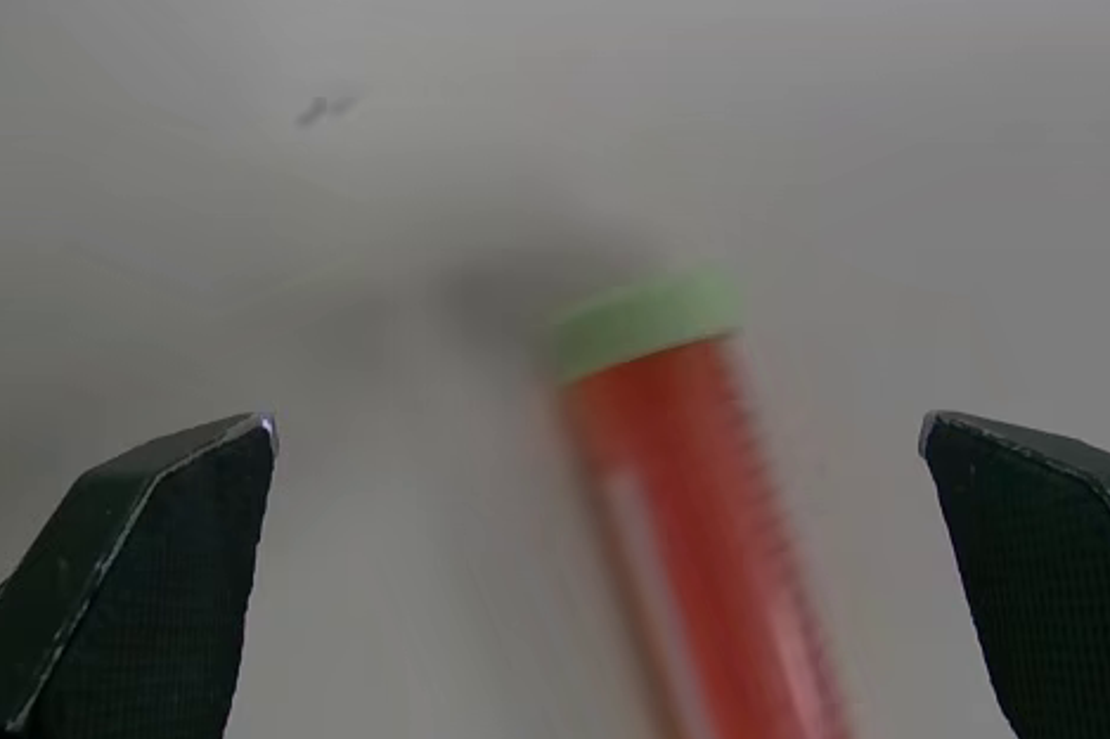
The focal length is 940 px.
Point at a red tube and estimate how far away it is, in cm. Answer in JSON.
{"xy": [706, 588], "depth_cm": 15.4}
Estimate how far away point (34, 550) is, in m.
0.068
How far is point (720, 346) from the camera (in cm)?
16.5
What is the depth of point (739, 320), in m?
0.171
